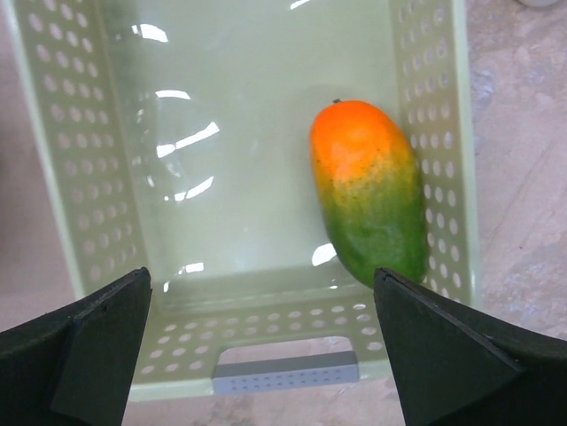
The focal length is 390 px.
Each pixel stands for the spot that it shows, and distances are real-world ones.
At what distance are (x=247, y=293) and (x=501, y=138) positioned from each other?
20.5 cm

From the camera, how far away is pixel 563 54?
0.253 m

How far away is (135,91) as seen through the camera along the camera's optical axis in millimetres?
262

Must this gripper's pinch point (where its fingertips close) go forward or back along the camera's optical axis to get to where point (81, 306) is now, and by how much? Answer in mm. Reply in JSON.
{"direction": "back", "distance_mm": 47}

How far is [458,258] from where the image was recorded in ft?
0.667

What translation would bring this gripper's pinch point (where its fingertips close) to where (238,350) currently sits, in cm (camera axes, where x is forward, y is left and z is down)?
(8.1, 1.9, 5.4)

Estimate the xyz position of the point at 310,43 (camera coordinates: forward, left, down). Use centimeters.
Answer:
(25.5, -1.7, -11.2)

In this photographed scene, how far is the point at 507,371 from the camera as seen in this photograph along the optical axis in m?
0.069

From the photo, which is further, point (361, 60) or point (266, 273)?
point (266, 273)

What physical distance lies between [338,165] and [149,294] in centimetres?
12.2

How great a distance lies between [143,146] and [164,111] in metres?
0.029

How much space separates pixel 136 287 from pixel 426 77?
0.588 feet

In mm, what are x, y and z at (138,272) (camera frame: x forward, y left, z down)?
(138, 53, 22)

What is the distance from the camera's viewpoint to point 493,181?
268 mm

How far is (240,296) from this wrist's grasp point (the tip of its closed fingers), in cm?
14.2

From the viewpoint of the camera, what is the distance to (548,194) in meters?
0.269

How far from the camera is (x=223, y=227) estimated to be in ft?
0.904

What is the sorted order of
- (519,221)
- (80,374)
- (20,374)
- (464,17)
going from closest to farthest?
(20,374) < (80,374) < (464,17) < (519,221)

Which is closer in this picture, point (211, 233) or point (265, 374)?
point (265, 374)

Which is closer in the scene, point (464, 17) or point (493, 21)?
point (464, 17)

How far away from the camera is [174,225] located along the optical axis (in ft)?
0.906

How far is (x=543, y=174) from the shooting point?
10.50 inches

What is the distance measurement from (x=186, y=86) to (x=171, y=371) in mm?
182

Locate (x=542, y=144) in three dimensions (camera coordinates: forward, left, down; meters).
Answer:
(0.263, -0.173, -0.046)

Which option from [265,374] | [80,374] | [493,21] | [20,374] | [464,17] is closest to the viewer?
[20,374]

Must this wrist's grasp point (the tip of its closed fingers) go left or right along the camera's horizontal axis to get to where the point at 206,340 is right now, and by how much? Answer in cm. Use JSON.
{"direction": "left", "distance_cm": 4.1}

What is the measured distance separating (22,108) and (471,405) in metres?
0.313
